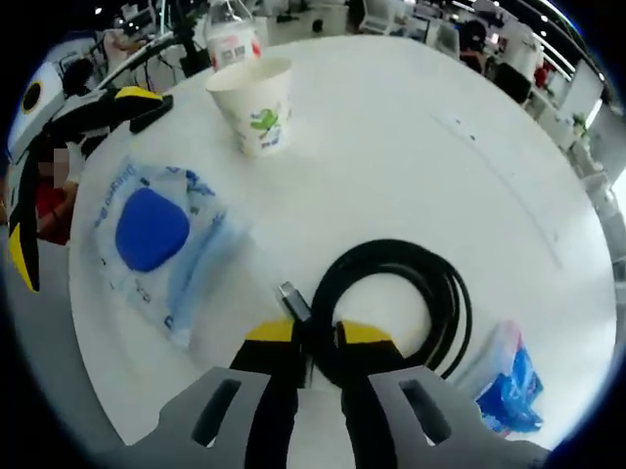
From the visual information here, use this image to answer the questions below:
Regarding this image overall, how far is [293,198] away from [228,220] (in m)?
0.056

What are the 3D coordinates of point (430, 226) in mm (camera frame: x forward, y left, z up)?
(149, -91, 3)

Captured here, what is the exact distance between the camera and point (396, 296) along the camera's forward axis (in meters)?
0.127

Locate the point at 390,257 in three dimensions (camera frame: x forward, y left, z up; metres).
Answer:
(0.132, -0.049, -0.018)

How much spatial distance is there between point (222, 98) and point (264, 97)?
3.1cm

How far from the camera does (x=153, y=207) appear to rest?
0.146 m

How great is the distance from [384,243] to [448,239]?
0.060m

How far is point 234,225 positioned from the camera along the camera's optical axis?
12.4 cm

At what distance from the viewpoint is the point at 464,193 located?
163 millimetres

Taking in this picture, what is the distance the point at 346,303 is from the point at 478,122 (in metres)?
0.349

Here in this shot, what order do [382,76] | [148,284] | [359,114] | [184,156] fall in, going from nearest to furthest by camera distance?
1. [148,284]
2. [184,156]
3. [359,114]
4. [382,76]

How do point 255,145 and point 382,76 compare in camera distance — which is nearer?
point 255,145

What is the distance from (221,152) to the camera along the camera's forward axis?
0.186m

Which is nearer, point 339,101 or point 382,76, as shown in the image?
point 339,101

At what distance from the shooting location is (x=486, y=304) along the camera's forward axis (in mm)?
118

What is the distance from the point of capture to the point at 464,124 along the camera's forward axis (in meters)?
0.219

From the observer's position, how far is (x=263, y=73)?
0.461ft
